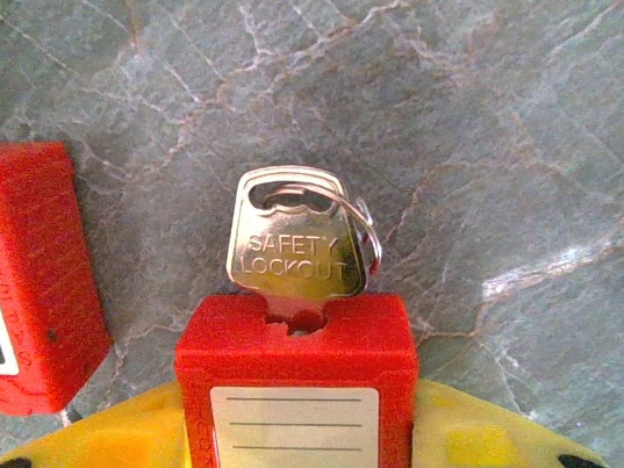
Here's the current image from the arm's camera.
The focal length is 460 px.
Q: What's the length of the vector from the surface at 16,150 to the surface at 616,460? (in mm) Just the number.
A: 131
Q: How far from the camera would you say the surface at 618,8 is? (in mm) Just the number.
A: 69
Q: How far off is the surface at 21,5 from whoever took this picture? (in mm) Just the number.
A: 75
